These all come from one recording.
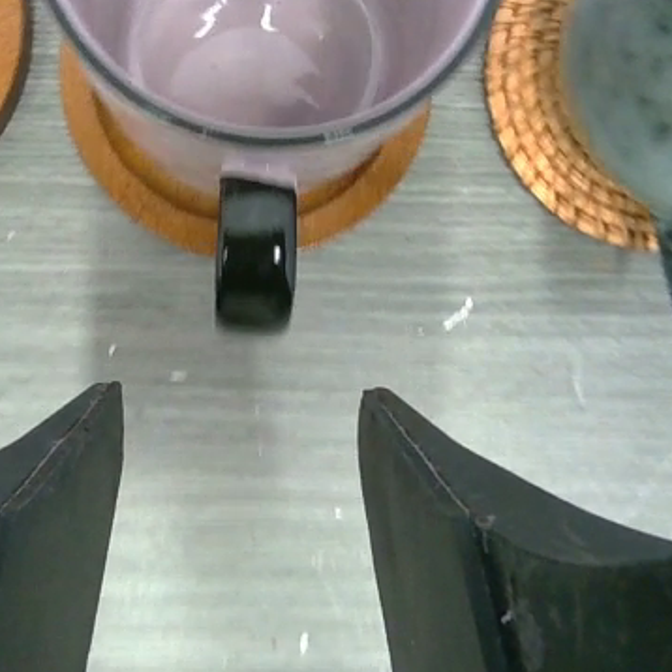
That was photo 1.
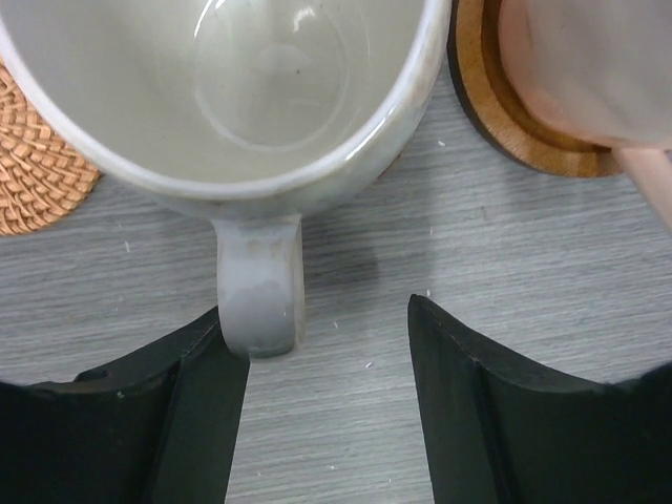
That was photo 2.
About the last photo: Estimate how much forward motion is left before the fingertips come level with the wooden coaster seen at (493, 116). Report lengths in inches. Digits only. 2
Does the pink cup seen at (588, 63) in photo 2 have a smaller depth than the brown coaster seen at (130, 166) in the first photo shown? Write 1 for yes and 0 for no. 1
